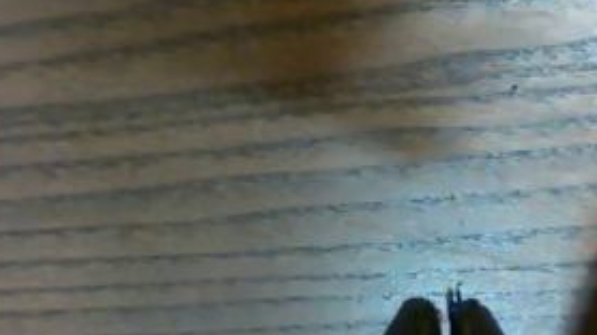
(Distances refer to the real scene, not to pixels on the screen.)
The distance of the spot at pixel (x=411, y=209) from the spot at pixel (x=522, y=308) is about 29 millimeters.
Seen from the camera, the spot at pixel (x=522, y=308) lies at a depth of 125 millimeters.
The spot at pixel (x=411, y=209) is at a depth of 120 millimeters.
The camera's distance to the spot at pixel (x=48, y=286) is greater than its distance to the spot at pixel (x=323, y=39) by 26 millimeters.
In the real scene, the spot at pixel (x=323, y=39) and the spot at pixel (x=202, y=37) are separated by 19 millimeters, point to point.
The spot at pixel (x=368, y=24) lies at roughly 108 millimeters from the camera.
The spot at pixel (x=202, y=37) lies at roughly 112 millimeters from the camera.
